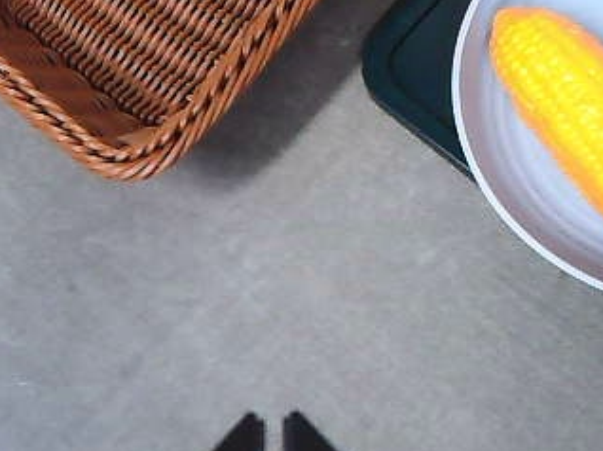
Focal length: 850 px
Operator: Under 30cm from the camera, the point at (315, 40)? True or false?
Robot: False
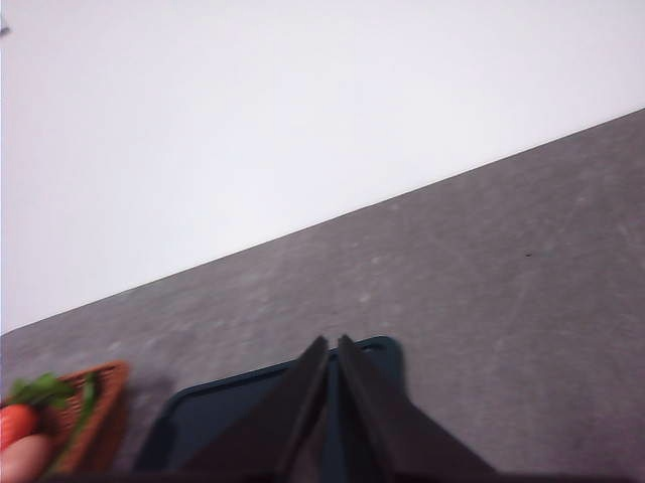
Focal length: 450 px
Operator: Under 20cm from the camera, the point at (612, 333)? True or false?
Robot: False
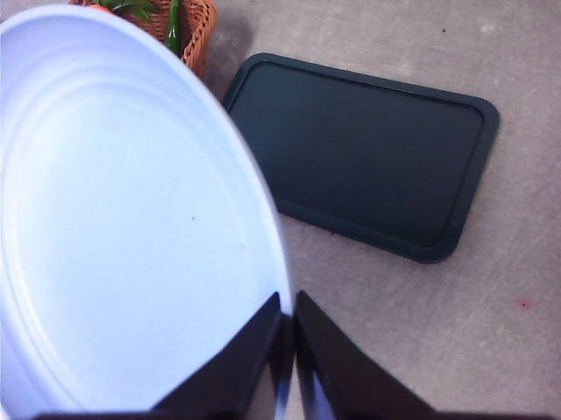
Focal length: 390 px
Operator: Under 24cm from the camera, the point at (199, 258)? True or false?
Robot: True
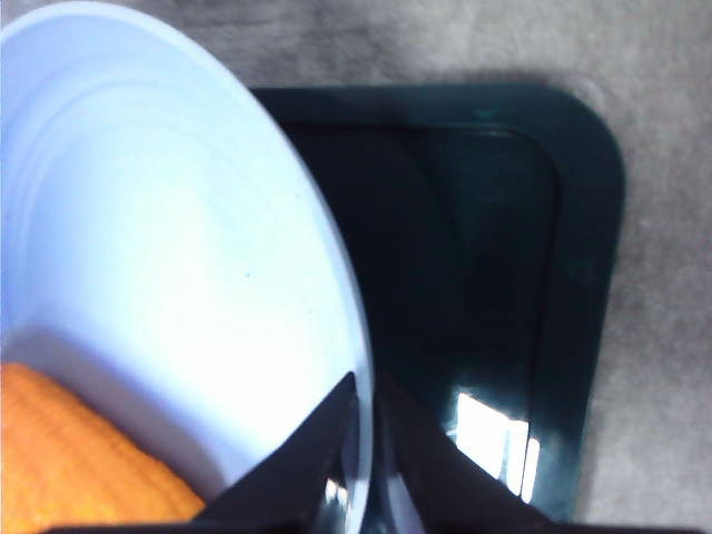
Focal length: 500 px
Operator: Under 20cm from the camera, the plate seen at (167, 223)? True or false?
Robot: True
